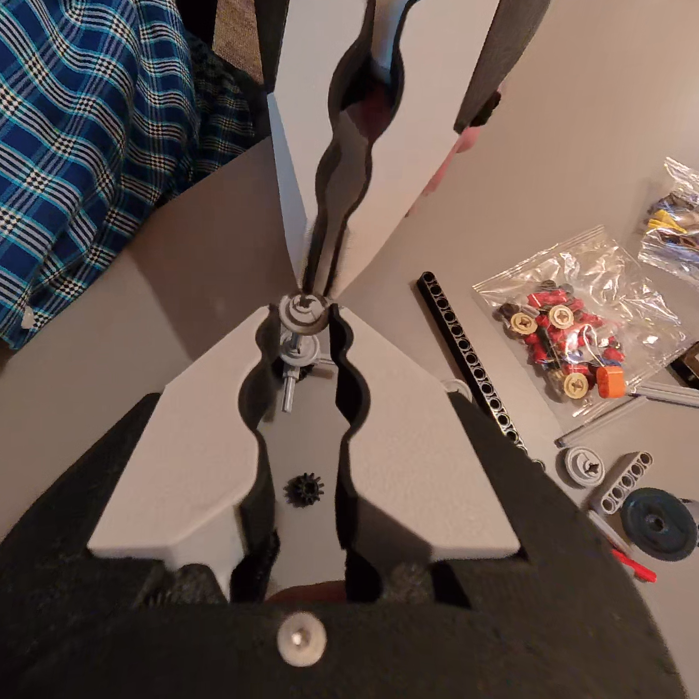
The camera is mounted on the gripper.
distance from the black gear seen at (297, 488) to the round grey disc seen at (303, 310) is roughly 7.9 cm
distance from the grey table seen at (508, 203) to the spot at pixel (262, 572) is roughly 24.4 cm
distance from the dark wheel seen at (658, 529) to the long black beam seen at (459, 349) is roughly 11.0 cm
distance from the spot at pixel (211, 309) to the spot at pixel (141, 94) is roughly 12.3 cm
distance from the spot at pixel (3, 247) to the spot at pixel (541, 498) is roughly 17.9 cm
